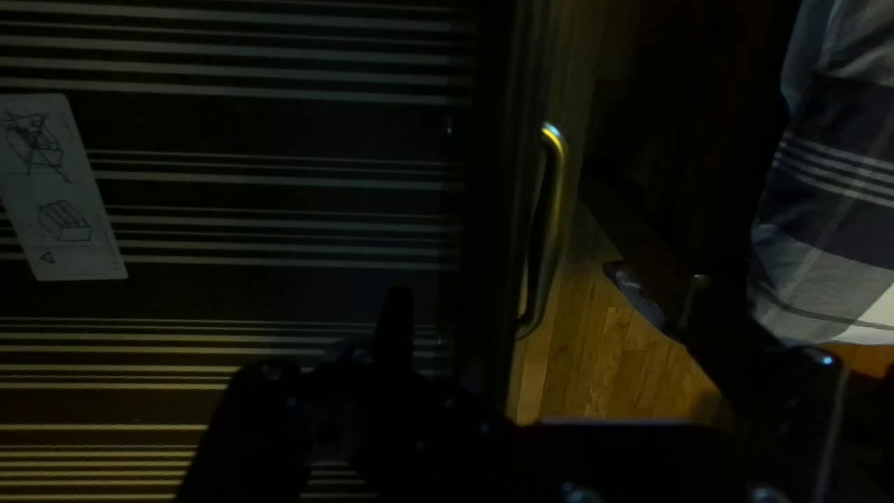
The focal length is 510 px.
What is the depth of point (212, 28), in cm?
22.0
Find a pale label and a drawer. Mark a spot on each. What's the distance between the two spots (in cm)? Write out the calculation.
Pale label: pixel (63, 188), depth ≈ 25.2 cm
Drawer: pixel (279, 293), depth ≈ 28.4 cm
Gap in the image plane ≈ 10.9 cm
Depth gap = 28.4 - 25.2 = 3.2 cm
Distance = √(gap in the image plane² + depth gap²) = √(10.9² + 3.2²) = 11.4 cm
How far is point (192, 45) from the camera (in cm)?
22.3
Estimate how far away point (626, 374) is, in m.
1.36
